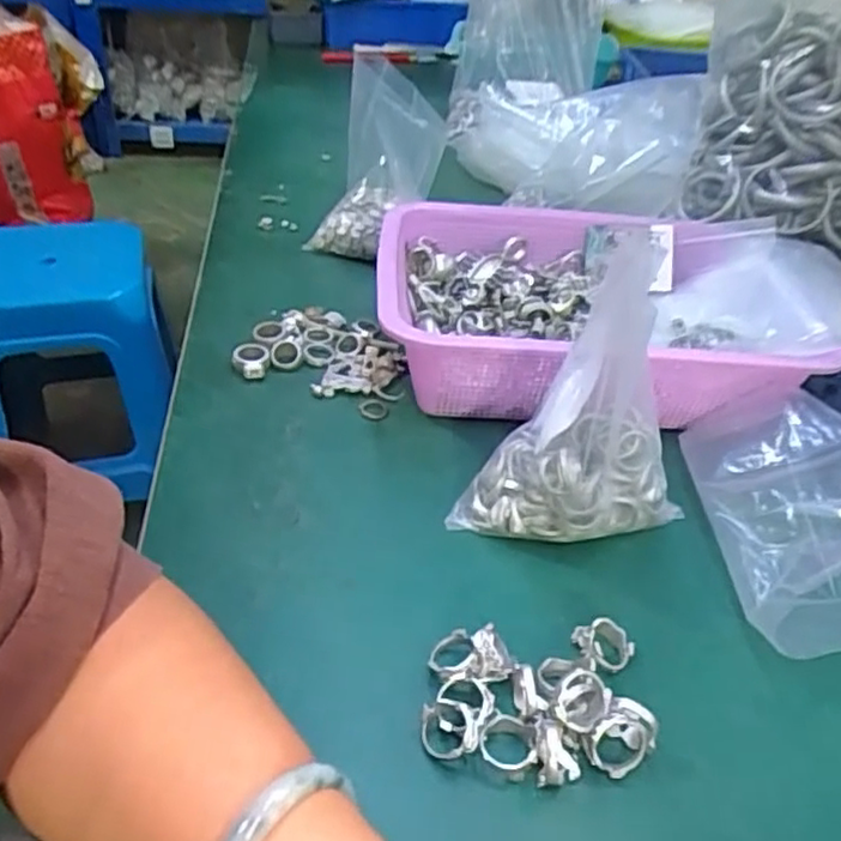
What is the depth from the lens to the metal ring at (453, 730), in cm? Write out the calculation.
Edge pixels: (449, 699), (449, 761)
Actual span across the line of sight ~ 2.7 cm
Span in pixels = 761 - 699 = 62 px
Focal length ~ 760 px
Depth = focal length * actual span / span in pixels = 760 * 2.7 / 62 = 33.1 cm
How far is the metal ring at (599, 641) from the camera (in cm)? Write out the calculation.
Edge pixels: (579, 625), (620, 671)
Actual span across the line of sight ~ 3.0 cm
Span in pixels = sqrt((620 - 579)**2 + (671 - 625)**2) = 62 px
Depth = focal length * actual span / span in pixels = 760 * 3.0 / 62 = 36.8 cm
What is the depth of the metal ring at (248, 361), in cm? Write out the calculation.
Edge pixels: (250, 341), (250, 380)
Actual span across the line of sight ~ 2.8 cm
Span in pixels = 380 - 341 = 39 px
Depth = focal length * actual span / span in pixels = 760 * 2.8 / 39 = 54.6 cm
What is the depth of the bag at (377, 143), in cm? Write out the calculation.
Edge pixels: (386, 58), (334, 255)
Actual span across the line of sight ~ 18.2 cm
Span in pixels = sqrt((386 - 334)**2 + (255 - 58)**2) = 204 px
Depth = focal length * actual span / span in pixels = 760 * 18.2 / 204 = 67.8 cm
